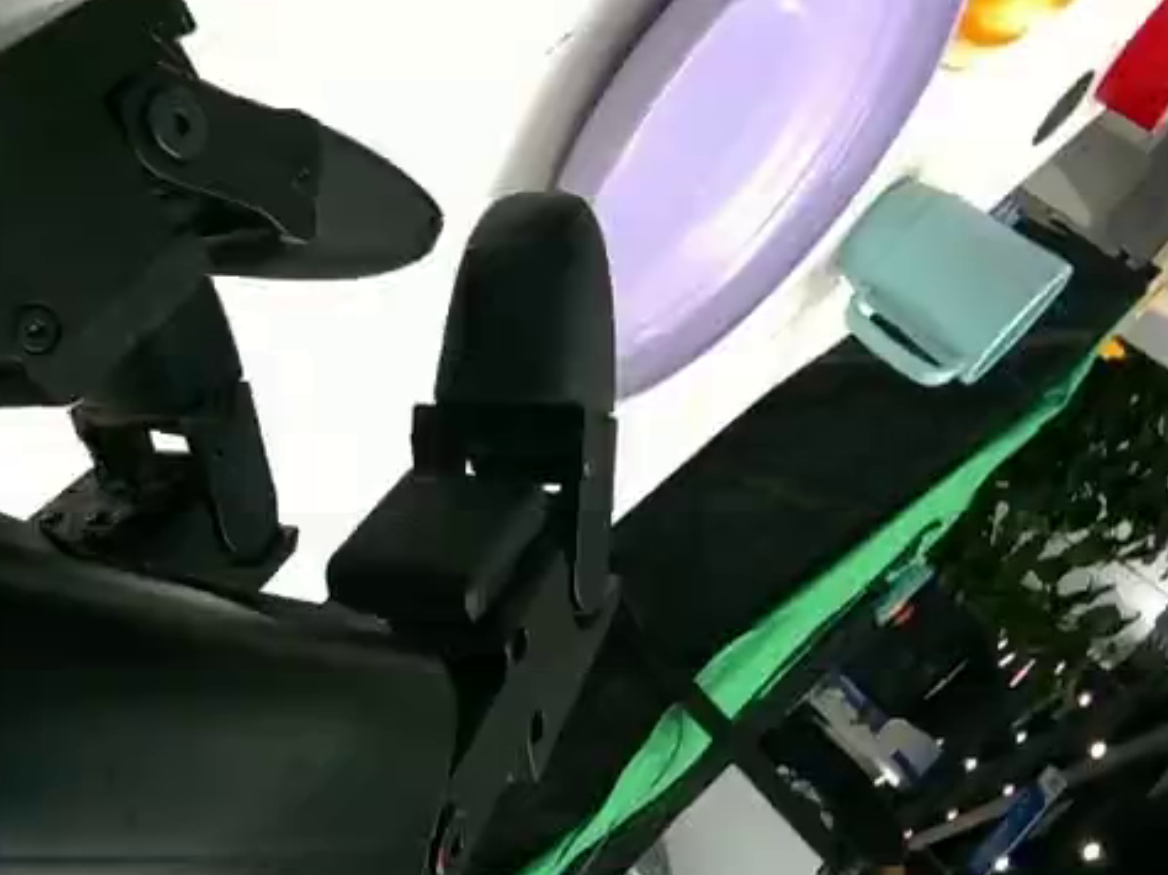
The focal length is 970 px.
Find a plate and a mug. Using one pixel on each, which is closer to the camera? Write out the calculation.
Plate: at (772, 117), depth ≈ 34.6 cm
Mug: at (957, 284), depth ≈ 48.5 cm
Depths: 34.6 < 48.5
Answer: plate
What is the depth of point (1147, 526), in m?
3.736
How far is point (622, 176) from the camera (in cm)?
30.0
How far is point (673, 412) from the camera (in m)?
0.529
